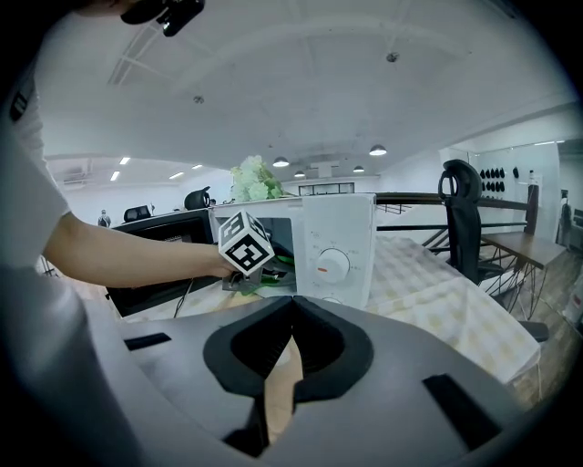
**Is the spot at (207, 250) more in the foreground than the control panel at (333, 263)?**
nope

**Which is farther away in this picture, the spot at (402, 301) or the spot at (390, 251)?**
the spot at (390, 251)

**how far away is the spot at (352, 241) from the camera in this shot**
~0.151 meters

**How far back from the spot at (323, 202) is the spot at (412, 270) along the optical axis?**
~0.230 meters

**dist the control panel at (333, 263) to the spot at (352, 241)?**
~0.034 meters

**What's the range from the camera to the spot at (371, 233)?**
~0.147 meters

